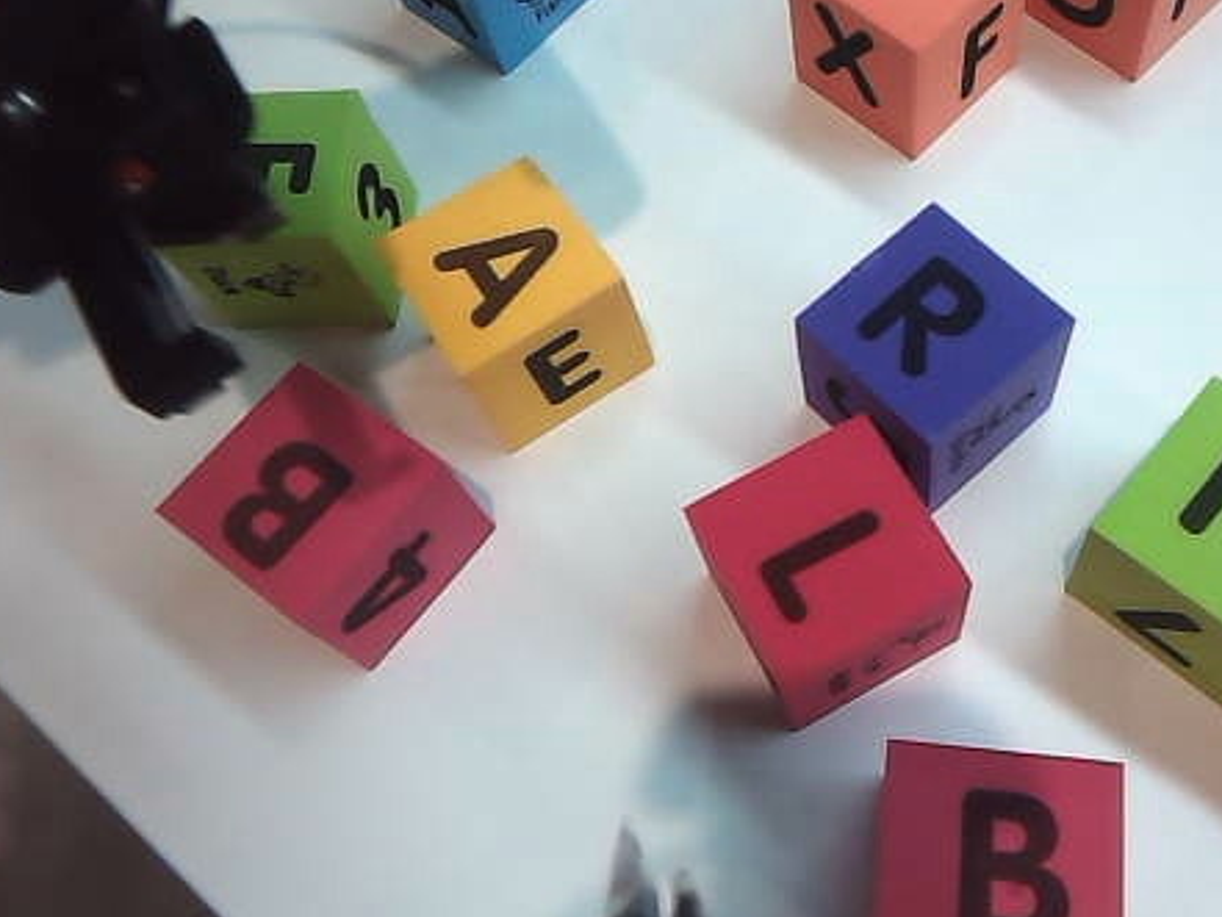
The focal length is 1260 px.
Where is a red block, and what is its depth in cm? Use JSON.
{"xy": [328, 508], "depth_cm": 30.9}
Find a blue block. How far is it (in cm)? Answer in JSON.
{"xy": [937, 342], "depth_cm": 31.4}
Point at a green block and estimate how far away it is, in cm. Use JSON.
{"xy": [1215, 555], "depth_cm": 28.6}
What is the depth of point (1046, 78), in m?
0.404
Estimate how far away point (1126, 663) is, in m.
0.328
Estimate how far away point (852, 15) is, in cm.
36.0
